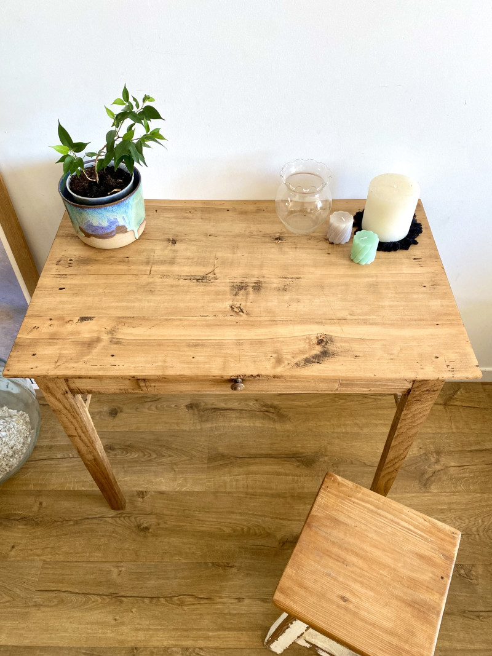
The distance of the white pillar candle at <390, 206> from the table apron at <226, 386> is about 48 centimetres.
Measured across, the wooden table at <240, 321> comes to 84 centimetres.
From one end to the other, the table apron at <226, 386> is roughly 65 centimetres.
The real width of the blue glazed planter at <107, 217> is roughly 17 centimetres.
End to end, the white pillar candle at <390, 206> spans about 14 centimetres.
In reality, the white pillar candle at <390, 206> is 10 centimetres wide.
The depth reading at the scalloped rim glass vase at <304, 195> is 144 centimetres.
